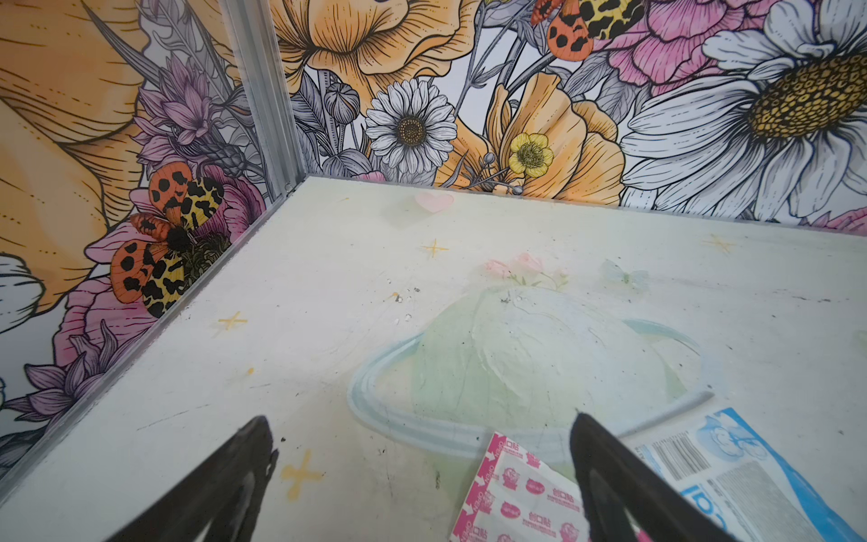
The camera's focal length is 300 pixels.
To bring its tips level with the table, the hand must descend 0.104 metres.
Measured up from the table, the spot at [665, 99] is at 0.118 metres.
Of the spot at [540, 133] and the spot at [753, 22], the spot at [540, 133] is lower.
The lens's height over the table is 0.204 metres.
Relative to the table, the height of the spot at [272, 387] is 0.000 metres.
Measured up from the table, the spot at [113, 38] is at 0.170 metres.
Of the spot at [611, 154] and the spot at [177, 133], the spot at [611, 154] is lower.
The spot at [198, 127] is 0.091 metres above the table.
